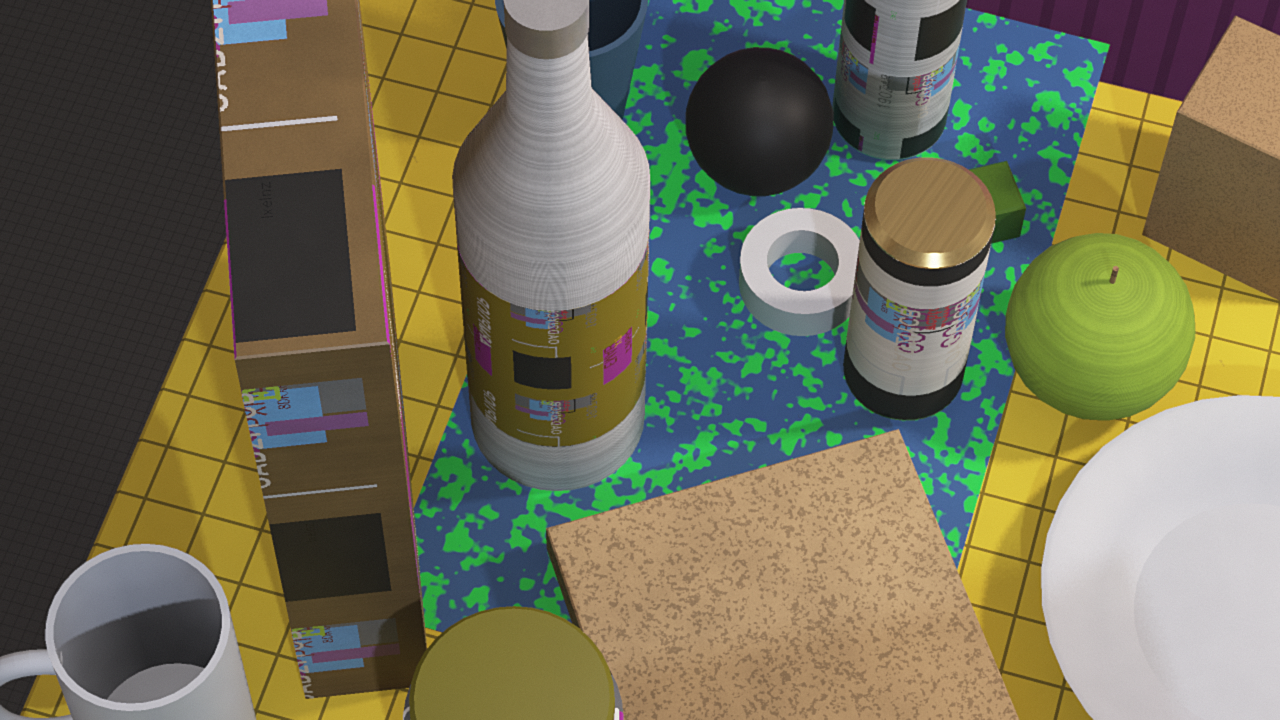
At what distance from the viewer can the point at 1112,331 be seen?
4.178 feet

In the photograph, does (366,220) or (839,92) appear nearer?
(366,220)

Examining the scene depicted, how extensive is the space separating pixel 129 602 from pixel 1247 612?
464 millimetres

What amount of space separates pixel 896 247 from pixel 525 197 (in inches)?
6.62

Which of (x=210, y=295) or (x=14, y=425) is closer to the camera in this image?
(x=210, y=295)

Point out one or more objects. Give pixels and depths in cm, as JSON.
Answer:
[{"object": "ball", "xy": [759, 121], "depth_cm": 133.6}]

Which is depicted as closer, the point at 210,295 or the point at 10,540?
the point at 210,295

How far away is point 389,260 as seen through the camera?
4.466 ft

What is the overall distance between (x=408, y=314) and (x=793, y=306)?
6.74 inches

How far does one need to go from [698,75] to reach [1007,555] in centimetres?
28.0

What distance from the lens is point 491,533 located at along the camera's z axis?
1.301 m

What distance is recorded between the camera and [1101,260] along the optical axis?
4.222 feet

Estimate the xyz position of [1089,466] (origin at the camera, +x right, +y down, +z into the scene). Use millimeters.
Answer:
(191, 45, 1293)

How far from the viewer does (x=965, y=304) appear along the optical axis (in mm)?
1254

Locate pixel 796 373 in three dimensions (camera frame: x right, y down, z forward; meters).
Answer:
(0.069, 0.006, 1.343)

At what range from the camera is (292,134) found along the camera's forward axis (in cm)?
106.5

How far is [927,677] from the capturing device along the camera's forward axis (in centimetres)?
124.7

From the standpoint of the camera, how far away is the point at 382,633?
1.217 metres
